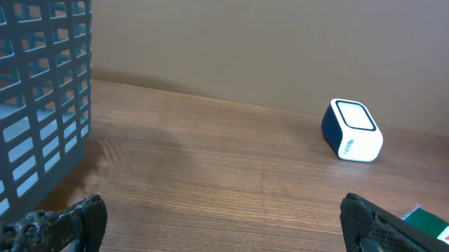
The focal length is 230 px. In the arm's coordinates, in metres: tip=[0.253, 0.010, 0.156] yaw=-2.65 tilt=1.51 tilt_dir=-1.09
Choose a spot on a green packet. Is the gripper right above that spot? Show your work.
Green packet: at (421, 219)
Going straight down, the gripper lands: below the image
Error right in the image ≈ 0.325 m
Error up in the image ≈ 0.158 m
Image right, in the arm's axes = (cos(yaw), sin(yaw)) = (cos(-2.65), sin(-2.65)) = (-0.882, -0.472)
Image up, in the arm's axes = (-sin(yaw), cos(yaw)) = (0.472, -0.882)
Move = error right * image right + error up * image up = 0.325 * (-0.882, -0.472) + 0.158 * (0.472, -0.882) = (-0.212, -0.293) m
Target = tip + move = (0.253, 0.010) + (-0.212, -0.293) = (0.041, -0.283) m
Distance to move = sqrt((-0.212)^2 + (-0.293)^2) = 0.362 m
Lined up (within 0.02 m)? 0.362 >= 0.02, so no
